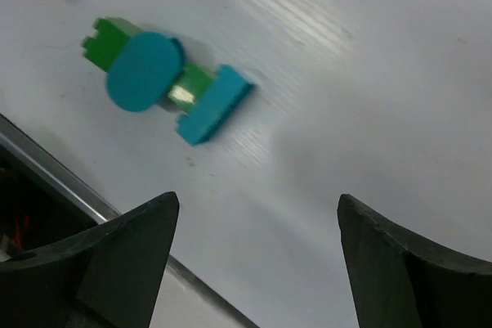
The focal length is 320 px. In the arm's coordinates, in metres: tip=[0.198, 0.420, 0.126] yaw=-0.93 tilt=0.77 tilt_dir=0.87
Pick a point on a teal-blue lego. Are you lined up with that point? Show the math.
Teal-blue lego: pixel (230, 89)
Where the gripper would land if lowered straight down: (292, 167)
Gap right in the image ≈ -0.039 m
Gap up in the image ≈ 0.059 m
Image right, in the arm's axes = (cos(yaw), sin(yaw)) = (cos(-0.93), sin(-0.93)) = (0.598, -0.802)
Image up, in the arm's axes = (-sin(yaw), cos(yaw)) = (0.802, 0.598)
Move = gap right × image right + gap up × image up = -0.039 × (0.598, -0.802) + 0.059 × (0.802, 0.598) = (0.024, 0.067) m
Goal = tip + move = (0.198, 0.420) + (0.024, 0.067) = (0.222, 0.487) m
Distance to move = √(0.024² + 0.067²) = 0.071 m
Lined up (within 0.02 m)? 0.071 ≥ 0.02, so no
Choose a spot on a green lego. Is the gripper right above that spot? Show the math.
Green lego: pixel (104, 47)
Where the gripper would land if lowered straight down: (292, 167)
Gap right in the image ≈ -0.123 m
Gap up in the image ≈ 0.088 m
Image right, in the arm's axes = (cos(yaw), sin(yaw)) = (cos(-0.93), sin(-0.93)) = (0.598, -0.802)
Image up, in the arm's axes = (-sin(yaw), cos(yaw)) = (0.802, 0.598)
Move = gap right × image right + gap up × image up = -0.123 × (0.598, -0.802) + 0.088 × (0.802, 0.598) = (-0.003, 0.151) m
Goal = tip + move = (0.198, 0.420) + (-0.003, 0.151) = (0.195, 0.571) m
Distance to move = √((-0.003)² + 0.151²) = 0.151 m
Lined up (within 0.02 m)? 0.151 ≥ 0.02, so no
